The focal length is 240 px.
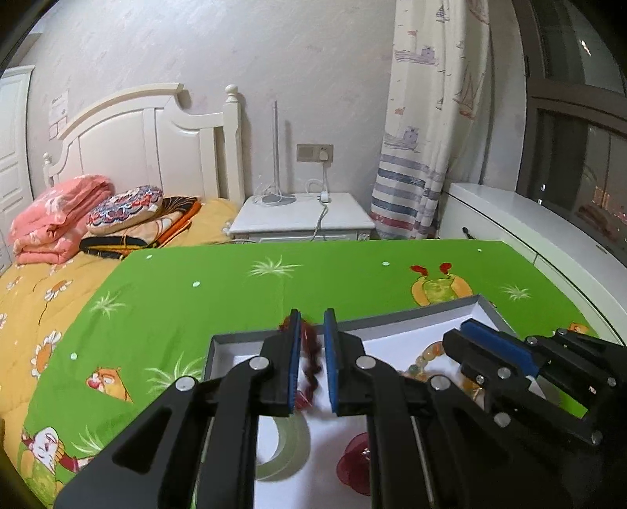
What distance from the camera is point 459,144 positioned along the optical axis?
1.920ft

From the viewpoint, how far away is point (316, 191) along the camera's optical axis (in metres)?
1.187

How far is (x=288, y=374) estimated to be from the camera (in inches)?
3.04

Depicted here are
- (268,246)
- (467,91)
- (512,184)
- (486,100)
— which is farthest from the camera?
(512,184)

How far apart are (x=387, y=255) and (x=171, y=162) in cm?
113.8

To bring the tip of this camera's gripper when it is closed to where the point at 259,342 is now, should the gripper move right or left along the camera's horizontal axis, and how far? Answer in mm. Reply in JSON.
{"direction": "left", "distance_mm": 47}

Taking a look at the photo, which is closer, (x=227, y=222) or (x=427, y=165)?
(x=427, y=165)

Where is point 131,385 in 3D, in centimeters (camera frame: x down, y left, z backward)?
(12.2, 17.3, -15.8)

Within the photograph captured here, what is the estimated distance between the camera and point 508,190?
2.338 feet

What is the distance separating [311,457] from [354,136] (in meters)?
1.205

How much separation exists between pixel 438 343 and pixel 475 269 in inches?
8.39

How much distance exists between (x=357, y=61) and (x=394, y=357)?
4.040ft

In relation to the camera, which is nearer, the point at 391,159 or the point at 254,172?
the point at 391,159

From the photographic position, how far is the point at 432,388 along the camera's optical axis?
64mm

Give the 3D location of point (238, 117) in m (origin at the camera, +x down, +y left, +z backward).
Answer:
(-0.632, 0.335, -0.920)

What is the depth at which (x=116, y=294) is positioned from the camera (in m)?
0.269

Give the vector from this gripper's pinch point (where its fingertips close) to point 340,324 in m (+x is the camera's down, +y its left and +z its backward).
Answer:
(0.025, -0.025, -0.080)

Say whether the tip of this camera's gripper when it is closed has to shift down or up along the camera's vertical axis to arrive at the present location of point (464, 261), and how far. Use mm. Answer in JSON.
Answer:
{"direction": "up", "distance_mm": 29}

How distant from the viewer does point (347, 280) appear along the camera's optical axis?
31.7 centimetres

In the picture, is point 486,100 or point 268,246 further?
point 486,100

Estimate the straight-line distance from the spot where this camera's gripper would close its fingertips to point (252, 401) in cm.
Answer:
7.1

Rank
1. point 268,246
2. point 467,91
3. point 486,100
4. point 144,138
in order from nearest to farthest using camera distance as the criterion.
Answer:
point 268,246
point 467,91
point 486,100
point 144,138

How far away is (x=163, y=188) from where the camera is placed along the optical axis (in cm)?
105.7

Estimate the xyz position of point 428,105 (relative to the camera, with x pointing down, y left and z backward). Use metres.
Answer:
(-0.564, -0.426, -0.689)

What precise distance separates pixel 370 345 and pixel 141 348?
9.46 inches

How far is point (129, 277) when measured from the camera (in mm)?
309

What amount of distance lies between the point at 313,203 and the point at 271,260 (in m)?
0.724
